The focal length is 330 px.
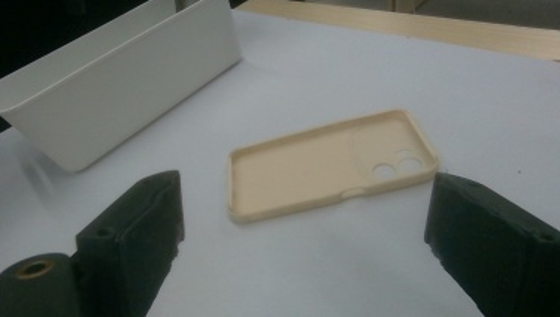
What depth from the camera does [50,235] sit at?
295mm

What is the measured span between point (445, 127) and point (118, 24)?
0.399 m

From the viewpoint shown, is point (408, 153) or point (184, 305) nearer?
point (184, 305)

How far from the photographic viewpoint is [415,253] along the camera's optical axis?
212 millimetres

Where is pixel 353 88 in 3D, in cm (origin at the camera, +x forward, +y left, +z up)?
(34.9, -7.8, 7.4)

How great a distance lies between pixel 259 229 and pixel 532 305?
19.9 centimetres

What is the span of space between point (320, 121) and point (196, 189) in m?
0.136

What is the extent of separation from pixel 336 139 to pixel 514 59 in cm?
19.8

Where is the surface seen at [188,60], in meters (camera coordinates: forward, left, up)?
(0.388, 0.109, 0.117)

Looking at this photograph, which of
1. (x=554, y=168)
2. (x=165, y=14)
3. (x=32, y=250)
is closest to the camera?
(x=554, y=168)

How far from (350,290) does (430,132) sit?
15.7cm

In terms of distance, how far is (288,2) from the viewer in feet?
2.029

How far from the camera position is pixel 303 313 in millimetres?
201

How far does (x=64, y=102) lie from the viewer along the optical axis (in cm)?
30.9

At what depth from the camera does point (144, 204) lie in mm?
75

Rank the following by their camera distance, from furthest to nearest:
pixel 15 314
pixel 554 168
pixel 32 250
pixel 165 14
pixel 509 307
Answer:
pixel 165 14
pixel 32 250
pixel 554 168
pixel 509 307
pixel 15 314

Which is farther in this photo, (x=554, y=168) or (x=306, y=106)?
(x=306, y=106)

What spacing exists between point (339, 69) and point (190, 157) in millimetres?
197

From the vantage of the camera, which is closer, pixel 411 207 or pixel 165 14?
pixel 411 207

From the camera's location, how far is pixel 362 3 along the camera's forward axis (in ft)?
6.981

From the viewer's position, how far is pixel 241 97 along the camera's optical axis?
1.258 ft

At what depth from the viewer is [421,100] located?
0.312 m

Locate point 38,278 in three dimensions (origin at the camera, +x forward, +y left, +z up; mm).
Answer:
(56, 43, -21)
